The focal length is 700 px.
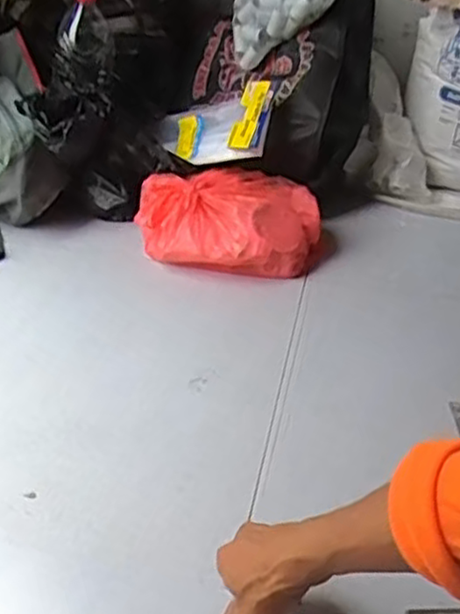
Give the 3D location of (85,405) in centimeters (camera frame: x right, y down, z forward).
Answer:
(-17.5, 12.0, 85.0)

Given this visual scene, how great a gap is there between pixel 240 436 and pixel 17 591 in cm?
29.8

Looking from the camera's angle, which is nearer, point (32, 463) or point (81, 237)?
point (32, 463)

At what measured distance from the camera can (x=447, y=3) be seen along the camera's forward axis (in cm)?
110.9

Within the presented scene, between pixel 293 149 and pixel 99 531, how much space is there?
672 mm

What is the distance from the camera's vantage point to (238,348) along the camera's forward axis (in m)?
0.93

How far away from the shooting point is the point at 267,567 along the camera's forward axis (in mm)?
515

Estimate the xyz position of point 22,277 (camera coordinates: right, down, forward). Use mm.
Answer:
(-308, -42, 1060)

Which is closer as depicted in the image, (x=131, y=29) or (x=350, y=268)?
(x=350, y=268)

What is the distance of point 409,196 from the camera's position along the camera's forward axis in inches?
48.35

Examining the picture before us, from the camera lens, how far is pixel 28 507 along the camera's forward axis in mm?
728

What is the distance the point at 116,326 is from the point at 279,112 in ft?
1.38

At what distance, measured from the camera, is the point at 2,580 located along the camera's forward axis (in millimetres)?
636

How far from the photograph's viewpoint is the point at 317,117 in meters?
1.12

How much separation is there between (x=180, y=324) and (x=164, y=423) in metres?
0.17

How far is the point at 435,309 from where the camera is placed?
40.59 inches

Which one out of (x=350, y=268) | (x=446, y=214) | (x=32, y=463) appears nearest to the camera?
(x=32, y=463)

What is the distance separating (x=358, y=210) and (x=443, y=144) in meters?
0.19

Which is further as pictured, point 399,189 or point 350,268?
point 399,189

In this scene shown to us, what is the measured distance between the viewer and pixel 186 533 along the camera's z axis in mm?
698

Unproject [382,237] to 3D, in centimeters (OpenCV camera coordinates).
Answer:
(24.9, -11.3, 114.9)

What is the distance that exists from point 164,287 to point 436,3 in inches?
24.23

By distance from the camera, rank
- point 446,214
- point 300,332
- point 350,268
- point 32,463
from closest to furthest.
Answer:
1. point 32,463
2. point 300,332
3. point 350,268
4. point 446,214
